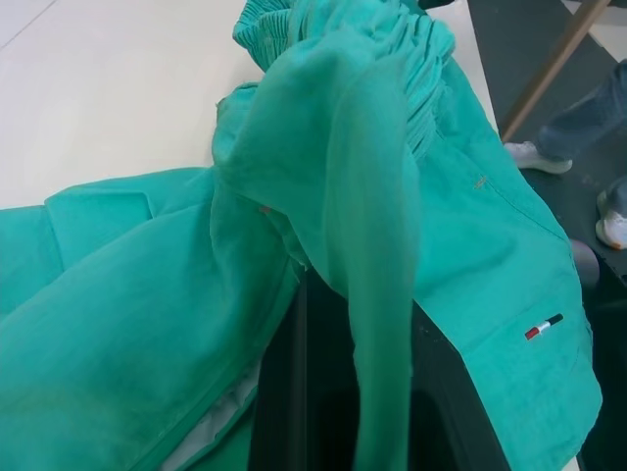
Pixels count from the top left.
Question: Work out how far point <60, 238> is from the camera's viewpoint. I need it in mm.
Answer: Its depth is about 159mm.

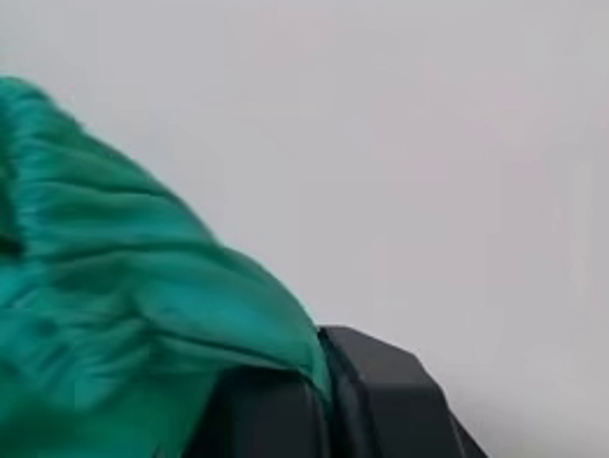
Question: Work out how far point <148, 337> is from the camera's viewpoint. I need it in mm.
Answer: Its depth is about 82mm.

